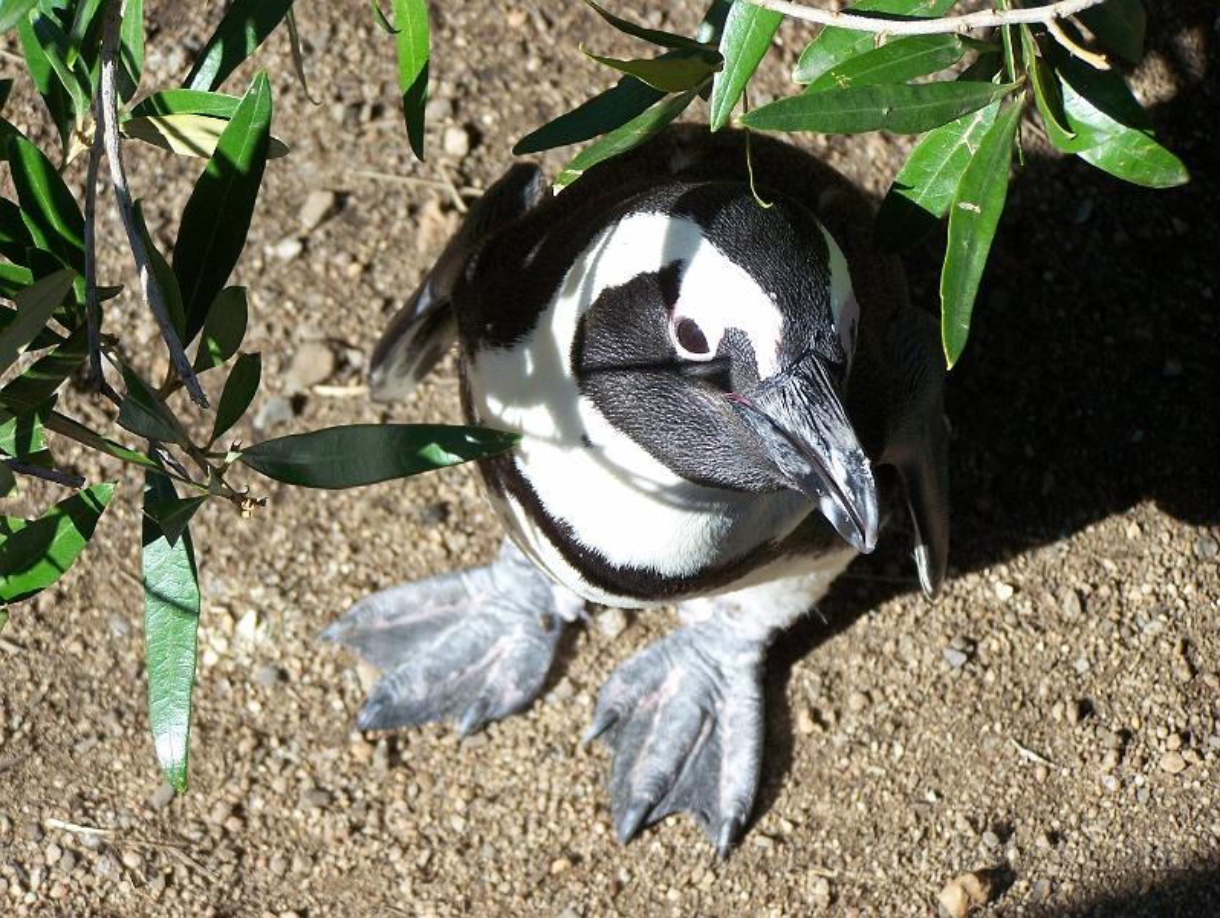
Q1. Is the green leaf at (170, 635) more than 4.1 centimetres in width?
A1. nope

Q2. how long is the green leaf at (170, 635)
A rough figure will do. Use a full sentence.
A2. The true length of the green leaf at (170, 635), not its pixel size, is 12 centimetres.

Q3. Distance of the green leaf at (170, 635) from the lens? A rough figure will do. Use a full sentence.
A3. The distance between the camera and the green leaf at (170, 635) comes out to 79 centimetres.

